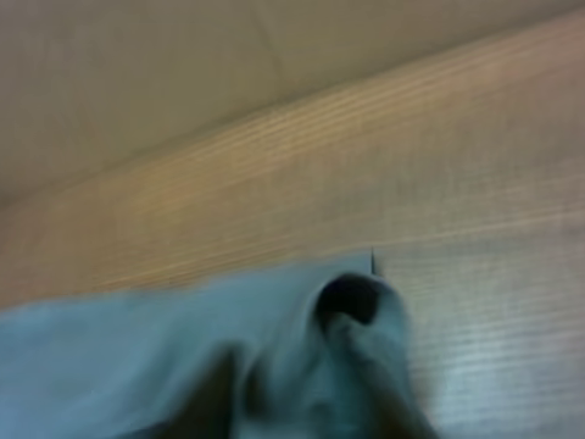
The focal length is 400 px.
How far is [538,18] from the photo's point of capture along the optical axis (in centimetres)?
29.8

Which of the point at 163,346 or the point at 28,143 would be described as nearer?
the point at 163,346

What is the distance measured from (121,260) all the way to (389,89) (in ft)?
0.840

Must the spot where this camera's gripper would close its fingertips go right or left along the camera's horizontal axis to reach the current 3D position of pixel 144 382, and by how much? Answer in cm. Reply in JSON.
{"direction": "left", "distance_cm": 8.9}

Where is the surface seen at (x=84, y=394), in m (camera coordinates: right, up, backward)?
(-0.134, -0.113, -0.251)

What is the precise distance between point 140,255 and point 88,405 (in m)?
0.113

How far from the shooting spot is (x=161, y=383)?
23.8cm

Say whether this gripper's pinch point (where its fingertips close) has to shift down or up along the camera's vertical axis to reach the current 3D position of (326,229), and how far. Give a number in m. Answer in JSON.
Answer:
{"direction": "up", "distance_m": 0.028}

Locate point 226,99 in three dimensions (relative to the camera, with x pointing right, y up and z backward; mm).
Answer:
(-56, 102, -333)

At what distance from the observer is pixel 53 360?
27.5 centimetres

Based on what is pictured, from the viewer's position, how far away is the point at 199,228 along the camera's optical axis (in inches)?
12.13

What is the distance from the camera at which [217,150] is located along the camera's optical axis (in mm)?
350

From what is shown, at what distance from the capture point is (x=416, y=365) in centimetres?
20.5

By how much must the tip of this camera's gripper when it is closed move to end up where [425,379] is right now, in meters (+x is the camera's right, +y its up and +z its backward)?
(0.069, -0.046, -0.104)

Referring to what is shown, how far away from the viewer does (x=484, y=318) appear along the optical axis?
20.5 cm

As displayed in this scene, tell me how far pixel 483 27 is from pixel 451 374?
25.5 centimetres

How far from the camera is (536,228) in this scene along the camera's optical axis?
8.66 inches

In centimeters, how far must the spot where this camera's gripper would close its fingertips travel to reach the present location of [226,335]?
15.0

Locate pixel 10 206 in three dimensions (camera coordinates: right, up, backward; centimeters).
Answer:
(-30.5, 1.4, -41.7)

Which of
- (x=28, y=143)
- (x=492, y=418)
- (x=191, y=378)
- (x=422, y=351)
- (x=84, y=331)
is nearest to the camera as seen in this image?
(x=492, y=418)

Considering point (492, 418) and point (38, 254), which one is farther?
point (38, 254)

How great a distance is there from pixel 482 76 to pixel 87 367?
345 mm

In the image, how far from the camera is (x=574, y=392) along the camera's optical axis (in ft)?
0.580

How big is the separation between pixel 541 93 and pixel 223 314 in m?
0.254

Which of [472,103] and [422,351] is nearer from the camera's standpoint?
[422,351]

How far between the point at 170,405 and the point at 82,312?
111 mm

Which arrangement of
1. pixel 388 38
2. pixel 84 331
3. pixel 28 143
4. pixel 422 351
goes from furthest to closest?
pixel 28 143
pixel 388 38
pixel 84 331
pixel 422 351
